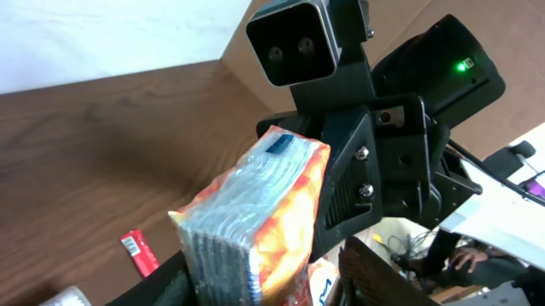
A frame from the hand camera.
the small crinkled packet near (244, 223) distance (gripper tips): 3.8cm
